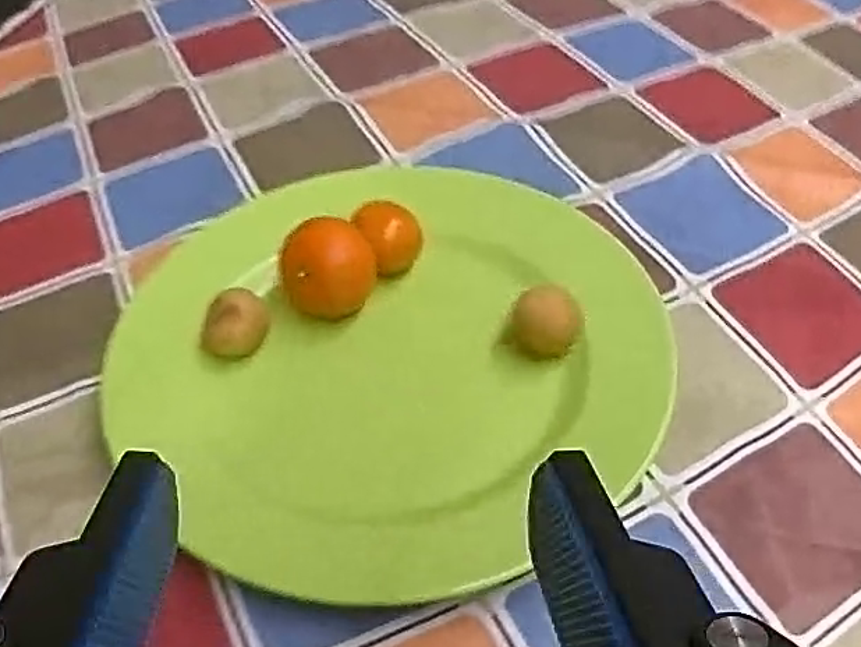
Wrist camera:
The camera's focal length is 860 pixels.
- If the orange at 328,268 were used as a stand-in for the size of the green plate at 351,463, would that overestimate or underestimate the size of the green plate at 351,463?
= underestimate
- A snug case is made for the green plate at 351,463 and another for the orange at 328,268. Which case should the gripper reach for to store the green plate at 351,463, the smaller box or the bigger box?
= the bigger box
